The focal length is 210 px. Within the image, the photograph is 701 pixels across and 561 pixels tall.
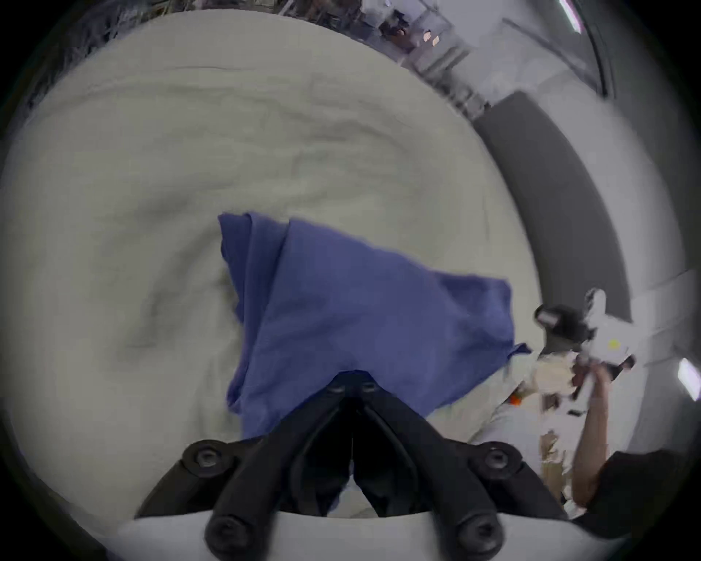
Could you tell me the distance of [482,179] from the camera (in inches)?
21.41

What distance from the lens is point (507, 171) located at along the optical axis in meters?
0.834

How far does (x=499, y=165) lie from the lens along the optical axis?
34.31 inches

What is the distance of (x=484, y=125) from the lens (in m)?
0.901
